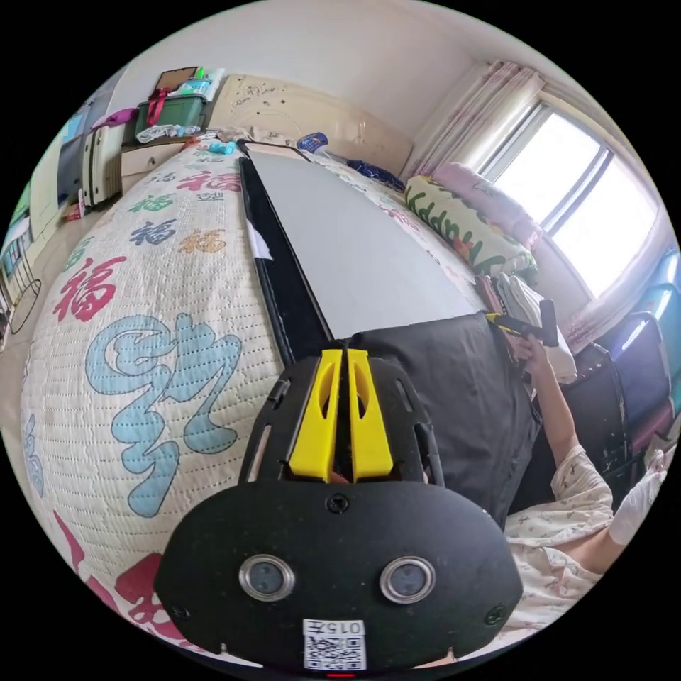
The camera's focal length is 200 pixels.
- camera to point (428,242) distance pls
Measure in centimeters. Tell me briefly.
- About 100.1 cm.
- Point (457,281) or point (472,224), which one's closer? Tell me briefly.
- Point (457,281).
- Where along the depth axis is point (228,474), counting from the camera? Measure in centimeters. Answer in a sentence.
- Its depth is about 16.6 cm.
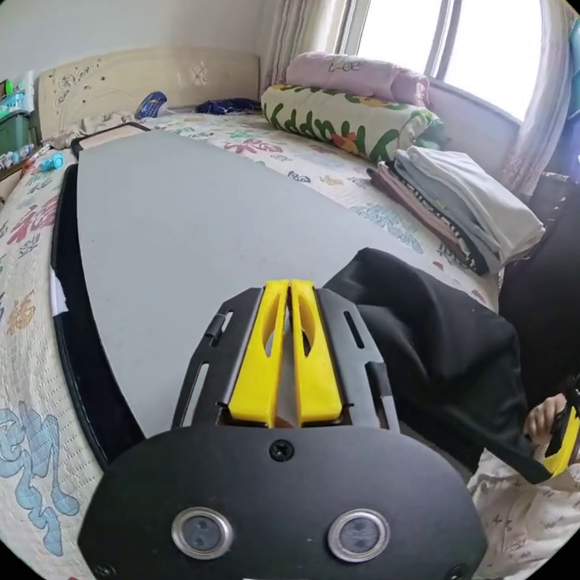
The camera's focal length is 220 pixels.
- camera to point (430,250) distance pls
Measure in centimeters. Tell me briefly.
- About 60.7 cm.
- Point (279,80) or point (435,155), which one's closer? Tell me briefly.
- Point (435,155).
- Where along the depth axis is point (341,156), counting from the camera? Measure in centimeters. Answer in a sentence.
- Its depth is about 113.8 cm.
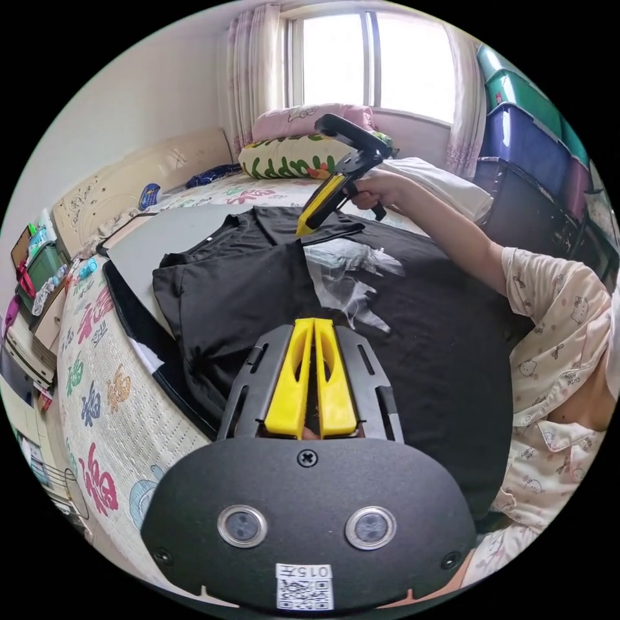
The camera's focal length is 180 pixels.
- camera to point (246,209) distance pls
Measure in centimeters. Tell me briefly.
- About 73.4 cm.
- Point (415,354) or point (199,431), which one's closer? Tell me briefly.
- Point (199,431).
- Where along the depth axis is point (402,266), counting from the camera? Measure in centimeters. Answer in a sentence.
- Its depth is about 39.2 cm.
